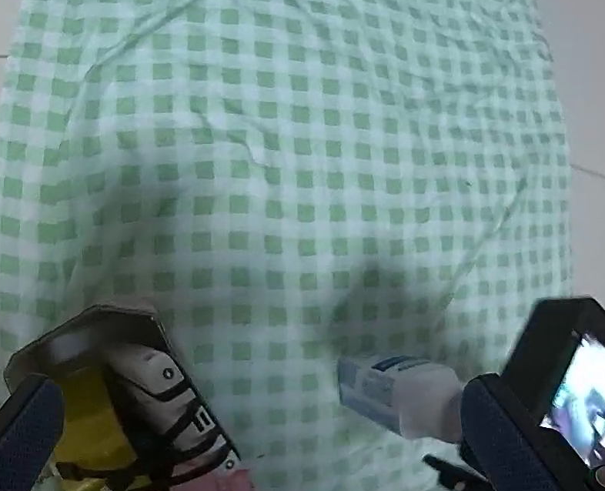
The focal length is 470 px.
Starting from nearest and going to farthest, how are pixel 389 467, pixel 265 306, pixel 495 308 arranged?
1. pixel 265 306
2. pixel 389 467
3. pixel 495 308

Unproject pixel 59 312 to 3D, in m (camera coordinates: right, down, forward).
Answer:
(-0.164, 0.047, 0.290)

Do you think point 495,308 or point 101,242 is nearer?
point 101,242

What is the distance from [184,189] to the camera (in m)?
0.329

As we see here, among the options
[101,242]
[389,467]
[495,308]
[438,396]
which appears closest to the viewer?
[438,396]

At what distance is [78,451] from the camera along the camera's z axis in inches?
7.85

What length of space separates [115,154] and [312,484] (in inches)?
11.83

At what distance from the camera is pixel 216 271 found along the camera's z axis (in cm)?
33.5

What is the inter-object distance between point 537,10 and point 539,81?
0.379ft

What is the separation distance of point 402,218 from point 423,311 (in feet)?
0.275

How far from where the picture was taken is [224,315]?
0.334 metres

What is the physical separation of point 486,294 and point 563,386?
0.283 meters

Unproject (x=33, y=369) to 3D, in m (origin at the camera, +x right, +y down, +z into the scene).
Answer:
(-0.128, 0.061, 0.195)

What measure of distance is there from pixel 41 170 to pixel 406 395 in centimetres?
28.8

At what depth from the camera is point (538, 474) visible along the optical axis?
0.072 m

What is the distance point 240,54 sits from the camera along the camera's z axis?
1.157 feet

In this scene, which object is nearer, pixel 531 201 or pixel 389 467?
pixel 389 467

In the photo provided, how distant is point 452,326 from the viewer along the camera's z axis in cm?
42.1

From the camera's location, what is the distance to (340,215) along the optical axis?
0.380 metres

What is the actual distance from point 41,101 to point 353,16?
0.280 metres

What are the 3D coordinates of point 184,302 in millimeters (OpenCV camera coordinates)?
(-83, 40, 324)

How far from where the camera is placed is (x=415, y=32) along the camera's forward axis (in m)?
0.427
